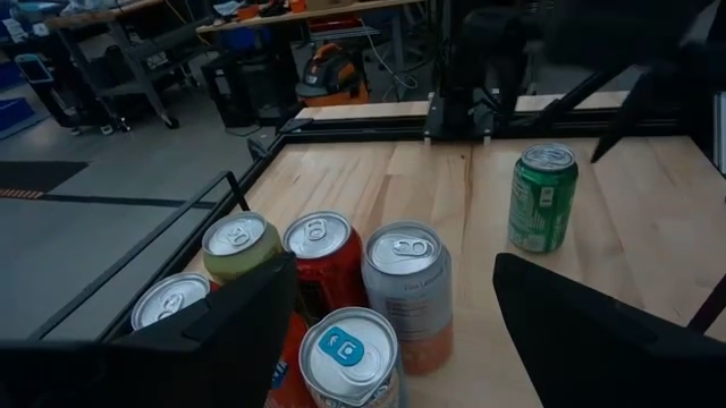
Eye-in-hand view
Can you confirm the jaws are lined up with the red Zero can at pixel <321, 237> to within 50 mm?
no
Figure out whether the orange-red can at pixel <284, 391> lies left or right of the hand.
Should be left.
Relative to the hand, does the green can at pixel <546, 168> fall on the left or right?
Right, as far as I can tell.
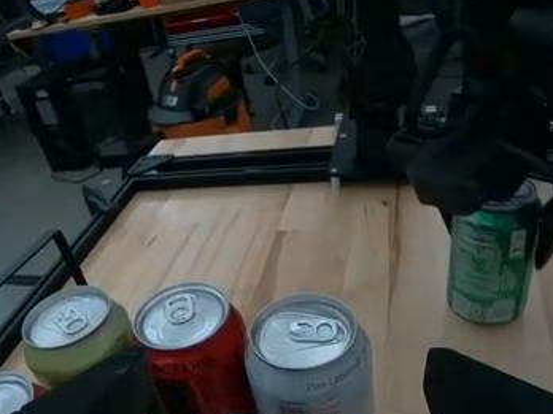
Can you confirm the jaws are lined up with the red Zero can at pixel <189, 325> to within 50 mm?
no
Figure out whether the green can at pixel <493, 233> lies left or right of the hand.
Should be right.
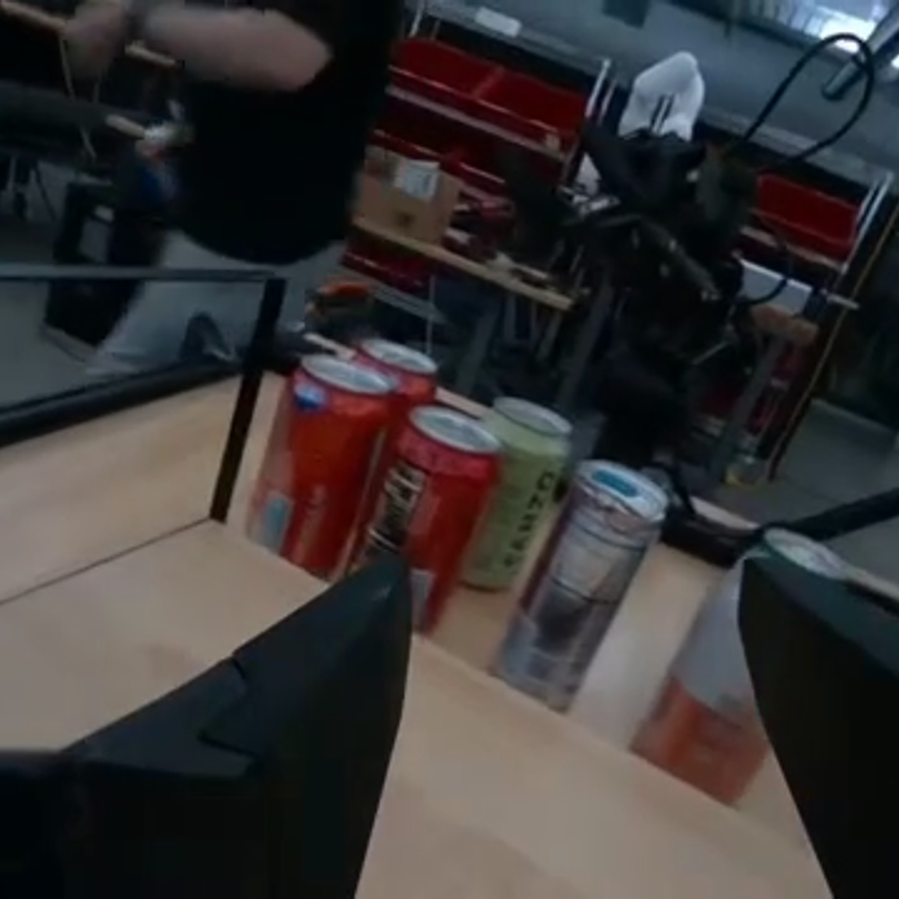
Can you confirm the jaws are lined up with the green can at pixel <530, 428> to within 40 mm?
no
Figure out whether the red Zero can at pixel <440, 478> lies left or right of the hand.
Should be left.
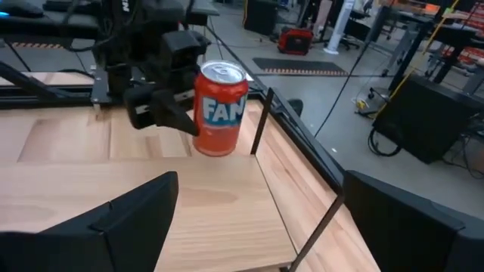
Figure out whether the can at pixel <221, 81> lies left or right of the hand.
Should be left.
